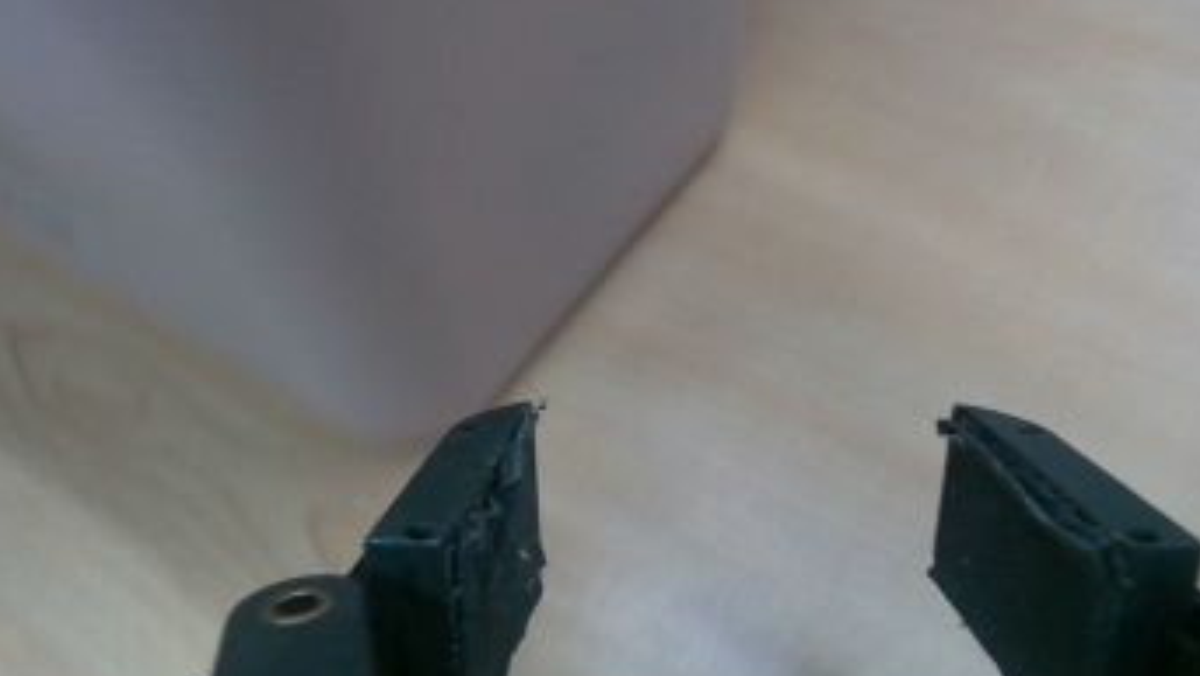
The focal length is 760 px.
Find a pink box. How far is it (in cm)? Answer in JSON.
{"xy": [337, 183], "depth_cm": 11.5}
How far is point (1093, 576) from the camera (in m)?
0.067
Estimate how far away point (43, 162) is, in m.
0.141
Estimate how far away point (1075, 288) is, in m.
0.193
